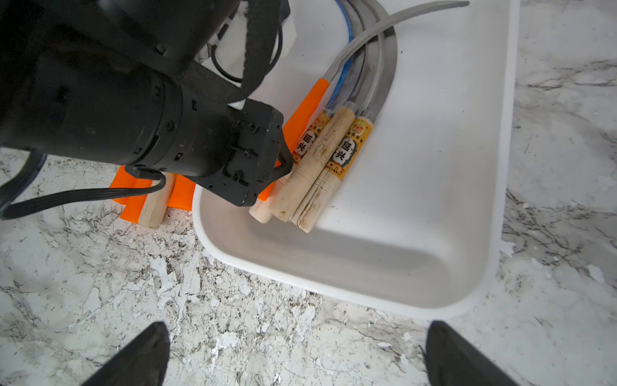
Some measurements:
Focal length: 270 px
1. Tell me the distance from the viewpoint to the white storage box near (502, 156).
approx. 209 millimetres
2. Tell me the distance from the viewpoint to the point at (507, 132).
approx. 213 millimetres
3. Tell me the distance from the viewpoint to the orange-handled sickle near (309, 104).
approx. 297 millimetres
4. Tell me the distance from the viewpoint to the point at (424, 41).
approx. 312 millimetres
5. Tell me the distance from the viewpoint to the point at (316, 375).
approx. 267 millimetres
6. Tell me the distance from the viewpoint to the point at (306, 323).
approx. 276 millimetres
